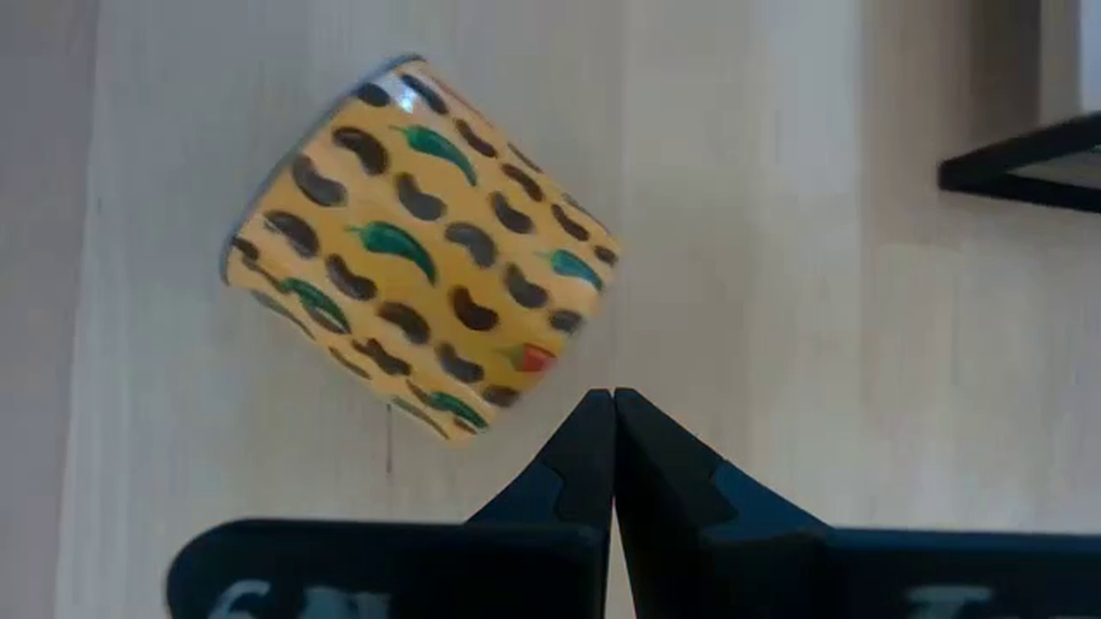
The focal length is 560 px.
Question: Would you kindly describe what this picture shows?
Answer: A yellow can-like object decorated with dark beans and green and red peppers lies on a pale wood-grain surface, with a dark gripper in the foreground and part of a black-edged object at the upper right.

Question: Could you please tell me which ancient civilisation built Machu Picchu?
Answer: Machu Picchu was built by the Inca civilisation.

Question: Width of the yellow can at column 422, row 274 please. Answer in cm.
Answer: 5.7 centimeters.

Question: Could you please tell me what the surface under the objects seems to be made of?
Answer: It seems to be made of light-coloured wood or a wood-look laminate.

